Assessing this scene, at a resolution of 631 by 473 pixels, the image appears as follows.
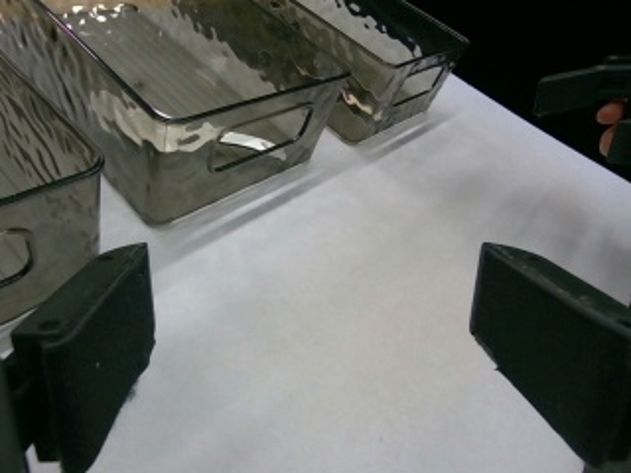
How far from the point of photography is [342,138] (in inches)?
14.85

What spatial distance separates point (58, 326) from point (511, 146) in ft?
1.651

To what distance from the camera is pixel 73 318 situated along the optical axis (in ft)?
0.209

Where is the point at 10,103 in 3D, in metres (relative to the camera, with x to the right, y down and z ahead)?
(-0.151, -0.066, 0.199)

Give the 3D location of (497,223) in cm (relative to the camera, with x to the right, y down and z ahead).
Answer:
(15.2, -1.1, 37.2)

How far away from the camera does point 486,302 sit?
95 mm

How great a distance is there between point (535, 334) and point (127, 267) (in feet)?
0.260

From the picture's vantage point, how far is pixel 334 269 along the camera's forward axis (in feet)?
0.898

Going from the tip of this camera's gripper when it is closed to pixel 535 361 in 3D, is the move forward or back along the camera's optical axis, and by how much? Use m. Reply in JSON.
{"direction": "back", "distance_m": 0.031}

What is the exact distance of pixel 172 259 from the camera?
23.6 centimetres

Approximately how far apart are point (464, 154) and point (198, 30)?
0.909 ft

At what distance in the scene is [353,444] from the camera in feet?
0.672

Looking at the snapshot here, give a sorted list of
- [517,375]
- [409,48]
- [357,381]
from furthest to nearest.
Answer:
[409,48] → [357,381] → [517,375]

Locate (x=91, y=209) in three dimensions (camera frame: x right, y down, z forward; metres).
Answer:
(-0.095, -0.011, 0.173)

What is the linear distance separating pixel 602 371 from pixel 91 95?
24.9 centimetres

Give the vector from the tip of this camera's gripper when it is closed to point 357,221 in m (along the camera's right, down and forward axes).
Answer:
(0.030, -0.018, 0.199)

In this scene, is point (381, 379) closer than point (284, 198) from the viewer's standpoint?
Yes

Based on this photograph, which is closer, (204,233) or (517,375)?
(517,375)

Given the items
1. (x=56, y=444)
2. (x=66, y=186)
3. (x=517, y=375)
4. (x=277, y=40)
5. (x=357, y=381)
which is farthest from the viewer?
(x=277, y=40)

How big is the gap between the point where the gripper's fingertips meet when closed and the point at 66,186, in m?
0.103

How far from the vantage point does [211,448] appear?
18.0 centimetres

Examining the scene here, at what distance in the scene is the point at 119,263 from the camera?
3.32 inches

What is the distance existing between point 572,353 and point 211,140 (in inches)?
7.51

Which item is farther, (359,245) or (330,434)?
(359,245)

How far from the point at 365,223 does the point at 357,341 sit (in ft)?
0.324

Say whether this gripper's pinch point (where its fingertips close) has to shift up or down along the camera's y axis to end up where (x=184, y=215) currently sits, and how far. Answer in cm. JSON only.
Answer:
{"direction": "up", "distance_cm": 2.0}

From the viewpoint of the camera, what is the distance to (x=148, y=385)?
187 mm
